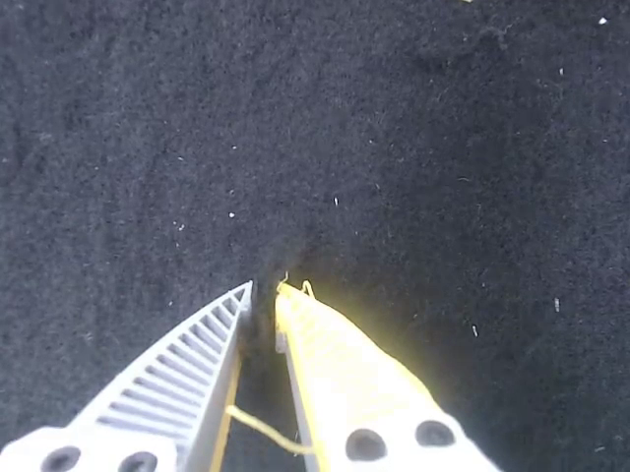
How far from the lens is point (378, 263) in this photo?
139 mm

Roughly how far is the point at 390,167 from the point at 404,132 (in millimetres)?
12

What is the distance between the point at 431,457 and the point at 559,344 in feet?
0.31

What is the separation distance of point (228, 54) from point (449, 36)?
7.1 centimetres

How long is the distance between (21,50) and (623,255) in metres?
0.20

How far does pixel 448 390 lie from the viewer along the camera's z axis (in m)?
0.14

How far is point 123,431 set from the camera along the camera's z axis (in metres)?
0.07

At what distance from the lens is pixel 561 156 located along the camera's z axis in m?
0.15

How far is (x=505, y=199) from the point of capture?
0.470 ft

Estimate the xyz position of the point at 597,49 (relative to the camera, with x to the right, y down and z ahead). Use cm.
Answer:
(9.8, -6.0, 14.9)

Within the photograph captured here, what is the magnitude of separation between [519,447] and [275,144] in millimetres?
120

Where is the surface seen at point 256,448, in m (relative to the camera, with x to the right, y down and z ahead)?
(-0.014, 0.065, 0.132)

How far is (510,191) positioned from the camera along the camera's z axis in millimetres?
144

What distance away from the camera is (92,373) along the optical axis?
0.13 metres

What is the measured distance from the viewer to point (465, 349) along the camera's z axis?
0.456ft

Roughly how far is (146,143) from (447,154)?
9.4cm

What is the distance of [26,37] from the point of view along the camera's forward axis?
137mm

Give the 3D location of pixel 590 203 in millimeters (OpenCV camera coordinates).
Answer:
(92, -8, 145)
